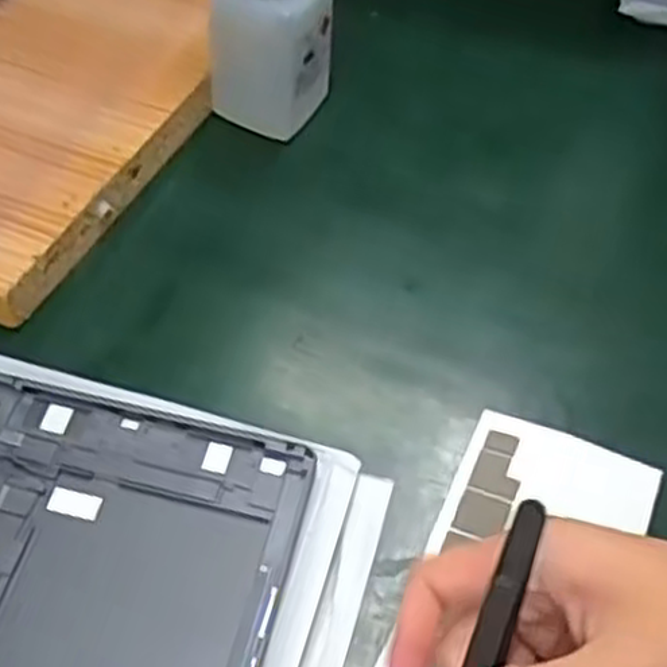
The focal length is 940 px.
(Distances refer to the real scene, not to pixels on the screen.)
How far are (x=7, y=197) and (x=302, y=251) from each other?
15.1 centimetres

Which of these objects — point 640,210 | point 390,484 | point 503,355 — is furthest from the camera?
point 640,210

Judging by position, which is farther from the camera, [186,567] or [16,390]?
[16,390]

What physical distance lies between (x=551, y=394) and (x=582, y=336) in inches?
1.89

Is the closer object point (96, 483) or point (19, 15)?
point (96, 483)

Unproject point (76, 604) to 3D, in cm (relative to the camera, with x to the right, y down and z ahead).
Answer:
(-10.0, 10.5, 35.4)

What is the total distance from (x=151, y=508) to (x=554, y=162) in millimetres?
312

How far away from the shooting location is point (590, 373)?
453mm

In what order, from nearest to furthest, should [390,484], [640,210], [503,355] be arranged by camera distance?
[390,484]
[503,355]
[640,210]

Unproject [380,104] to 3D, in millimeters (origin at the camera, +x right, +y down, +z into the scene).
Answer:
(27, -134, 567)

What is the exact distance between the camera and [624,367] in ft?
1.51

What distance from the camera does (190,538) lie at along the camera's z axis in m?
0.37

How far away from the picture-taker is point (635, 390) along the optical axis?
1.464 ft

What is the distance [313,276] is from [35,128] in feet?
0.57

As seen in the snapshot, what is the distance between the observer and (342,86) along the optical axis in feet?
1.86

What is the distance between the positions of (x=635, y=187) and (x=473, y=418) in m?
0.19

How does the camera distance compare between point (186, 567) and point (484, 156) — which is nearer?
point (186, 567)

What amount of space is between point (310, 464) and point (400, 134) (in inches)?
9.43

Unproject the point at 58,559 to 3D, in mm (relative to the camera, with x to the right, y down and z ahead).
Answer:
(-109, 90, 364)

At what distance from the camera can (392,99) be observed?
0.57 metres

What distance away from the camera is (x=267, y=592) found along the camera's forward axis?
14.10 inches

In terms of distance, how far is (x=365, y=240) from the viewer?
49.8 cm

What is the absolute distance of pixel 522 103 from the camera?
1.893 feet
